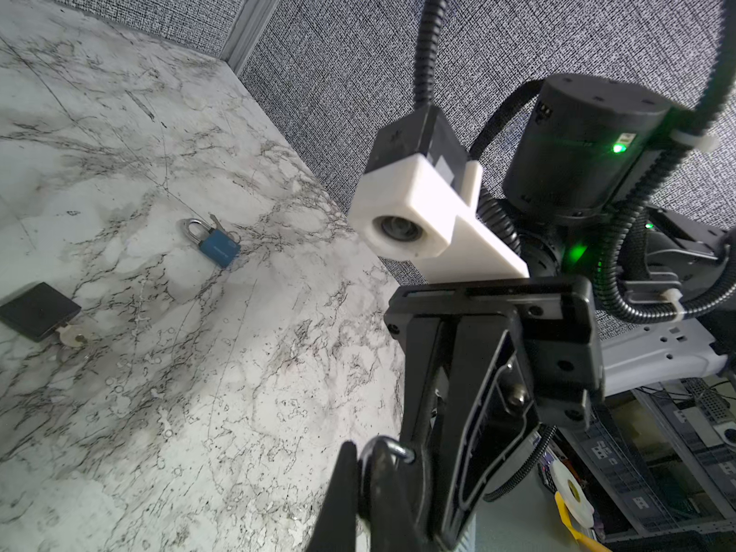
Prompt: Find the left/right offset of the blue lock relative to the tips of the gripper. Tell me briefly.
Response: 158 millimeters to the left, roughly.

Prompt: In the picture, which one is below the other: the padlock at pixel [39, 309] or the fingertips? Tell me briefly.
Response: In the picture, the fingertips are below the padlock at pixel [39, 309].

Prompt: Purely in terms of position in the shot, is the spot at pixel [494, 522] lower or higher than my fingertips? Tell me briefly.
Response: In the shot, the spot at pixel [494, 522] appears lower than the fingertips.

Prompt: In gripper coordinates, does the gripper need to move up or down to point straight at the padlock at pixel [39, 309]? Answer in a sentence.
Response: Move down.

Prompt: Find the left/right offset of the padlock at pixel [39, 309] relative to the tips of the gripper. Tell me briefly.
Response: 218 millimeters to the left, roughly.

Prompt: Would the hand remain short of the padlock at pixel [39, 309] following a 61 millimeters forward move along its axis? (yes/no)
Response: Yes

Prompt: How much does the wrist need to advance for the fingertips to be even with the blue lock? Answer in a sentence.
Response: That'd be 268 millimeters.

